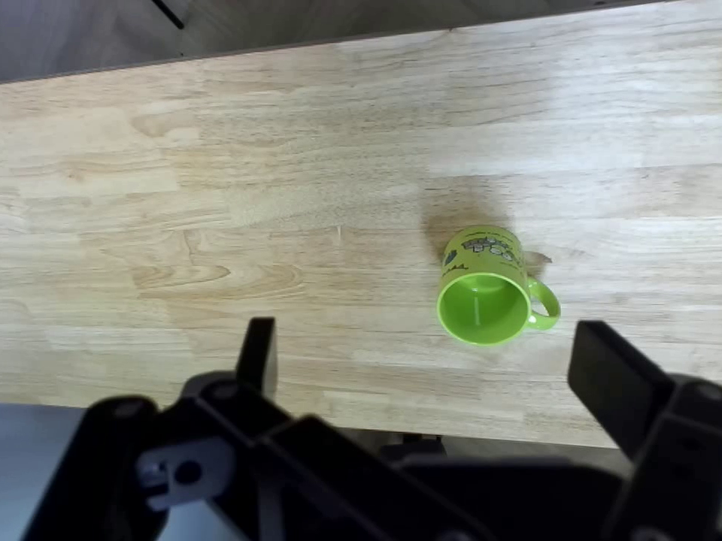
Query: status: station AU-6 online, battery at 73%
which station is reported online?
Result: Station AU-6 is reported online.
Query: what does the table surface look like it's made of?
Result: It looks like light-coloured wood.
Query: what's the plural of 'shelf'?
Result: The plural of 'shelf' is 'shelves'.
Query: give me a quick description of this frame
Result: A wrist or gripper camera looks down at a light wood table with a lime-green mug on it, with black gripper parts along the bottom edge.
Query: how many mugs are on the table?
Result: There is one mug on the table.
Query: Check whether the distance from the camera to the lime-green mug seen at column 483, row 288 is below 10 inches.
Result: nope
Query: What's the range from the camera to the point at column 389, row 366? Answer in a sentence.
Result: The point at column 389, row 366 sits about 28.1 inches away.
